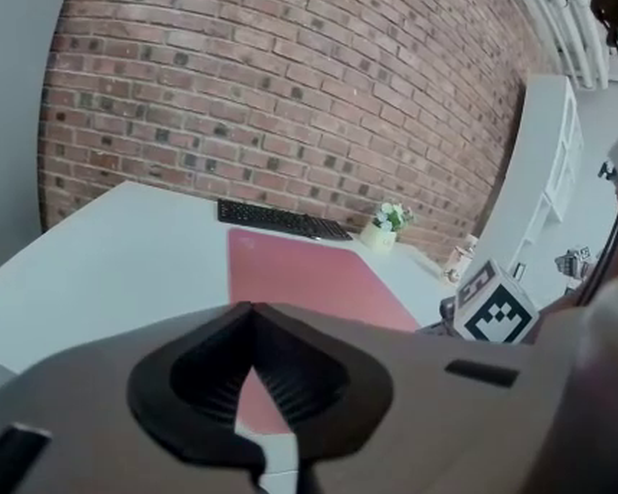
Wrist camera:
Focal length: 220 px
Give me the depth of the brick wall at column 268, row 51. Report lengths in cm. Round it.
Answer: 45 centimetres
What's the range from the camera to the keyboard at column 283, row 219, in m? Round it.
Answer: 0.65 metres
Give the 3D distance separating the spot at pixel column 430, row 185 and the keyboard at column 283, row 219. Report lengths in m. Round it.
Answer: 0.72 metres
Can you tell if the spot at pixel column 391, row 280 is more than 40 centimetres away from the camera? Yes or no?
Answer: Yes
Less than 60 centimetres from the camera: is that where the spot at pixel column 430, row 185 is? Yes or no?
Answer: No
